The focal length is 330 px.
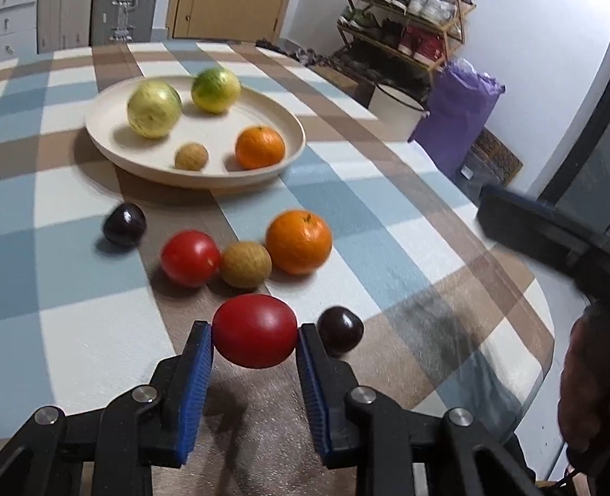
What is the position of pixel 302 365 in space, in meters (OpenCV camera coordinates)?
(0.000, 0.039, 0.106)

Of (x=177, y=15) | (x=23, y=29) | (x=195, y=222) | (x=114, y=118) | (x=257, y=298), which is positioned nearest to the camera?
(x=257, y=298)

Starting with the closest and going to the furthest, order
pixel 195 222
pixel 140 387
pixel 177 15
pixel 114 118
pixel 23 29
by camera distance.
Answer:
1. pixel 140 387
2. pixel 195 222
3. pixel 114 118
4. pixel 23 29
5. pixel 177 15

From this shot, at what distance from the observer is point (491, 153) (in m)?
1.349

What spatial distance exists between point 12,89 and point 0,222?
26.7 cm

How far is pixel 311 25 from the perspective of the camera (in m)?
2.176

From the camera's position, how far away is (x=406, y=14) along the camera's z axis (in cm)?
125.1

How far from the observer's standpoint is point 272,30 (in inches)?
92.20

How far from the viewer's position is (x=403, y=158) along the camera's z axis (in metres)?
0.405

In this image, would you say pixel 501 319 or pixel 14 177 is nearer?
pixel 14 177

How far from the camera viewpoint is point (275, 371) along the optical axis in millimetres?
162

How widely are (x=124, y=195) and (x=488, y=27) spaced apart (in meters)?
1.796

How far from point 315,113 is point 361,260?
0.833 ft

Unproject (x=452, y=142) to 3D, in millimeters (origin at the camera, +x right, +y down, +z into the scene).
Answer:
(678, -466, 1335)

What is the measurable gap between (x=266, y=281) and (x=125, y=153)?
0.518 ft

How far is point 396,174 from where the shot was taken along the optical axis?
1.199 feet

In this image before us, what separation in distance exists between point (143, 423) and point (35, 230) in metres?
0.169

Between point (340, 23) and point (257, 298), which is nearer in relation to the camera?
point (257, 298)

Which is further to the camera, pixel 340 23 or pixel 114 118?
pixel 340 23

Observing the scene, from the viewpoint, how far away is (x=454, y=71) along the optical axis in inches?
47.48

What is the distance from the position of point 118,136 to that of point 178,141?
55 mm

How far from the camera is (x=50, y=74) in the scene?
29.9 centimetres

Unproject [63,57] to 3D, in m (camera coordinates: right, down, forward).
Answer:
(-0.360, -0.303, 0.345)
